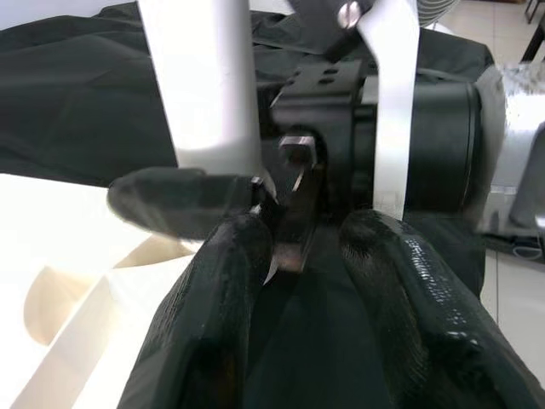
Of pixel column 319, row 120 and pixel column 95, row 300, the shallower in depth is pixel column 319, row 120.
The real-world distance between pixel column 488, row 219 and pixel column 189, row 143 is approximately 0.10 meters.
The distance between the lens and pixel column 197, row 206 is 0.11 meters.
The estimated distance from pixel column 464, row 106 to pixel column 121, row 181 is 0.12 meters.
